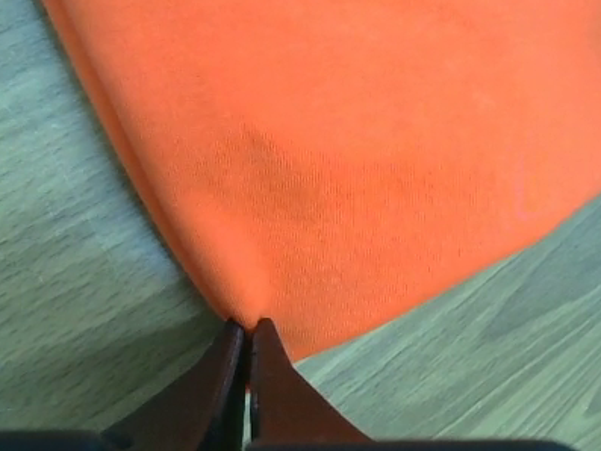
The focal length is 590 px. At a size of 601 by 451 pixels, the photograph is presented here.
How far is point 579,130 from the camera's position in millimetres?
183

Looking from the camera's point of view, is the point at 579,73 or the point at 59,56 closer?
the point at 59,56

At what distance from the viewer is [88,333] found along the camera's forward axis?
132mm

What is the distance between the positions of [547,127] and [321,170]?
7.6 centimetres

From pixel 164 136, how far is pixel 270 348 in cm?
5.0

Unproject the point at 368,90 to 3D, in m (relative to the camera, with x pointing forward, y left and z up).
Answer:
(0.148, -0.017, 0.033)

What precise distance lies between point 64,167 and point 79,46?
0.082ft

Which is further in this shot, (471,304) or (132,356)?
(471,304)

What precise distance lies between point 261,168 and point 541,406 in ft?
0.506

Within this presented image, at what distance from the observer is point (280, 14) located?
13.3 cm

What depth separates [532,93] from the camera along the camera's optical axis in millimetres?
172

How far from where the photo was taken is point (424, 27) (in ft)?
0.502

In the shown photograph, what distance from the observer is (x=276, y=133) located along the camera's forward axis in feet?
0.448

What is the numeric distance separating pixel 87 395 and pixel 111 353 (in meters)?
0.011

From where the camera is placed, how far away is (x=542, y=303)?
0.694 feet

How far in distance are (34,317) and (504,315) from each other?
0.149m

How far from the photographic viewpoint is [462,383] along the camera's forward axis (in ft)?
0.651

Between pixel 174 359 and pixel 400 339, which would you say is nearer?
pixel 174 359

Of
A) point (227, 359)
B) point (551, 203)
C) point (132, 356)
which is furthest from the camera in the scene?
point (551, 203)

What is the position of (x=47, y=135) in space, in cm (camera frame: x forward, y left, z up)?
(12.1, 5.3, 1.9)

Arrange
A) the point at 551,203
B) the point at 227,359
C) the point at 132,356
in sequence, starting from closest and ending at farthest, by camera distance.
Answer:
1. the point at 227,359
2. the point at 132,356
3. the point at 551,203

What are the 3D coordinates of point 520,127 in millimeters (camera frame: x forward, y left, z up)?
(171, -62, 27)

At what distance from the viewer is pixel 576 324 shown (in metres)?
0.223
